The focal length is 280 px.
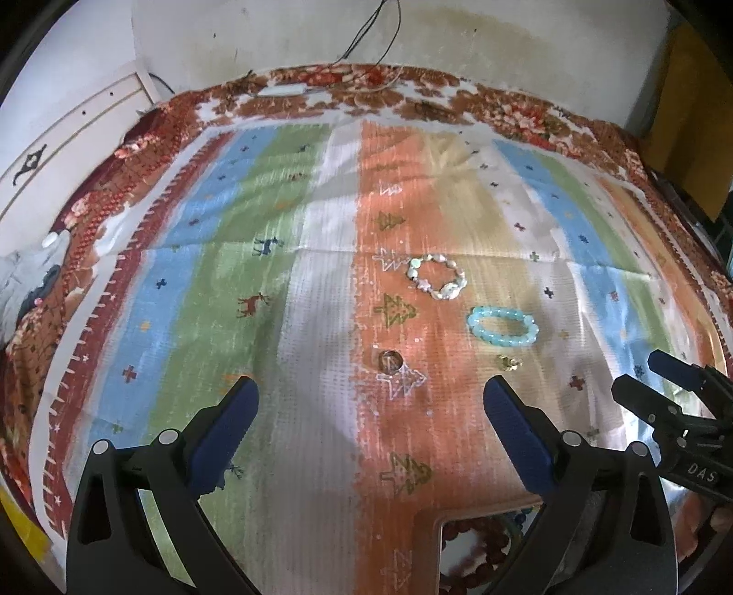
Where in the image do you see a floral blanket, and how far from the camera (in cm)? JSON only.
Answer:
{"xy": [527, 115], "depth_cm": 65.6}

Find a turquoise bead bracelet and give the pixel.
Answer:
(504,341)

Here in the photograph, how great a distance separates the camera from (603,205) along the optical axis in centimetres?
46.3

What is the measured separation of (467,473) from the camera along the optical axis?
186 millimetres

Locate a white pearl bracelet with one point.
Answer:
(447,293)

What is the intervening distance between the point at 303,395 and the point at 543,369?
22.9cm

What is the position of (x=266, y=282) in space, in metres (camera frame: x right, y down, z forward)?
(-0.109, -0.020, 0.277)

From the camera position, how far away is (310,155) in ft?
1.420

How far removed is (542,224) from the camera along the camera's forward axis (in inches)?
14.43

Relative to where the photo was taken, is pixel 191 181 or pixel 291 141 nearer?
pixel 191 181

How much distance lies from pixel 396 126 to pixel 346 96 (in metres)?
0.228

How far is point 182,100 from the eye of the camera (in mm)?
584

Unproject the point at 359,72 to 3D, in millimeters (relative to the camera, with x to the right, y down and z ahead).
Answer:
(-38, -735, 677)

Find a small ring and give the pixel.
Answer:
(391, 360)

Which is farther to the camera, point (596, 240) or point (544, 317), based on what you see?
point (596, 240)

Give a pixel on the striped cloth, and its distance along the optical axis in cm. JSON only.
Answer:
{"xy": [321, 321], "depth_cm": 25.7}

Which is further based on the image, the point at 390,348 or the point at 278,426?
the point at 390,348

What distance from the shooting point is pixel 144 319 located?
0.785ft

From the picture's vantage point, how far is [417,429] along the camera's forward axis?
207 millimetres

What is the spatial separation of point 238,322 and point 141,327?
12.8 cm

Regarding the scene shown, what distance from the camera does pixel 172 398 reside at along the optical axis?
195 mm

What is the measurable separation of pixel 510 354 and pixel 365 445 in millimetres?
162
